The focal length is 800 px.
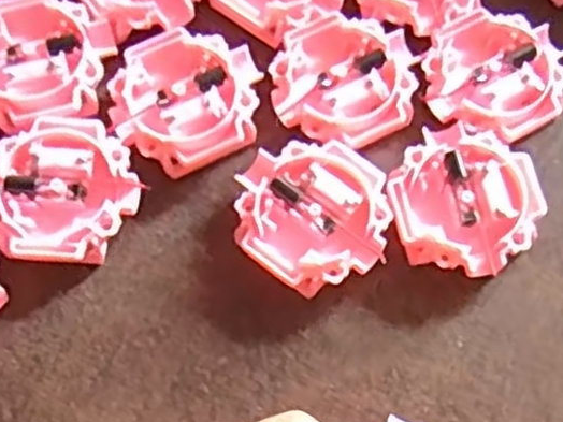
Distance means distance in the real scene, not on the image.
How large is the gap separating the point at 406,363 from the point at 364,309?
24 mm

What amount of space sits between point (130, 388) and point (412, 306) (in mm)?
101

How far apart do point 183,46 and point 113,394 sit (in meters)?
0.130

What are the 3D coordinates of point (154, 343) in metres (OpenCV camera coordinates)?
(-0.044, 0.046, 0.275)

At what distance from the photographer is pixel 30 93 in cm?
29.9

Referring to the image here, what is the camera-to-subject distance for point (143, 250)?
0.946 ft

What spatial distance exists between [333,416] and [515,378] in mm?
64

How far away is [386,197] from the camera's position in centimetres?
28.1

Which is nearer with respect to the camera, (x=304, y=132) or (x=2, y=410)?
(x=2, y=410)

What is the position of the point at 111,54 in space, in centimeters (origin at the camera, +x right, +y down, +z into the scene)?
(-6.4, -5.8, 31.0)

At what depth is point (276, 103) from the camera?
300 mm

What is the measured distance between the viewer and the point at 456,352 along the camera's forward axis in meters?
0.272

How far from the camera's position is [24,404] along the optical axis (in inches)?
10.47

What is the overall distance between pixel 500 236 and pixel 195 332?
0.111 metres

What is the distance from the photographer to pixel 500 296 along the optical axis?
27.9 cm

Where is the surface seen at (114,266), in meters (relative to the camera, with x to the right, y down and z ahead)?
(-0.059, 0.020, 0.286)

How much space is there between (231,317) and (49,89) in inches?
4.18

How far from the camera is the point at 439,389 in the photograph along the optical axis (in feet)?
0.877

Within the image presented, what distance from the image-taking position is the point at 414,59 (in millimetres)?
304
